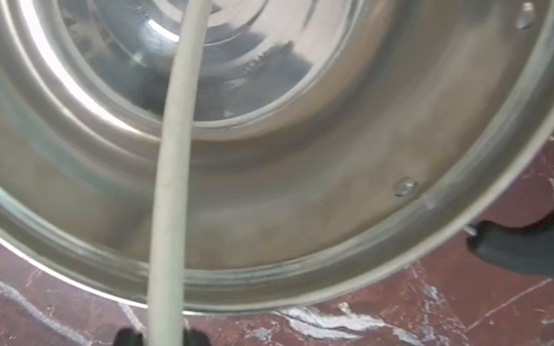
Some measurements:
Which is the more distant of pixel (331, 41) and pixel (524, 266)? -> Pixel (331, 41).
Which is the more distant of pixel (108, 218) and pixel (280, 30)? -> Pixel (280, 30).
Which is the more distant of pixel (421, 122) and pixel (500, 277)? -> Pixel (500, 277).
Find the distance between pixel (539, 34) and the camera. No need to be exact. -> 18 cm.
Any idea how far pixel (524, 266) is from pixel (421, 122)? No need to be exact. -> 6 cm.
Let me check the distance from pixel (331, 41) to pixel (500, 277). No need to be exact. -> 18 cm.
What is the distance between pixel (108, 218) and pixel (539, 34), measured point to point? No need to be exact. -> 17 cm.
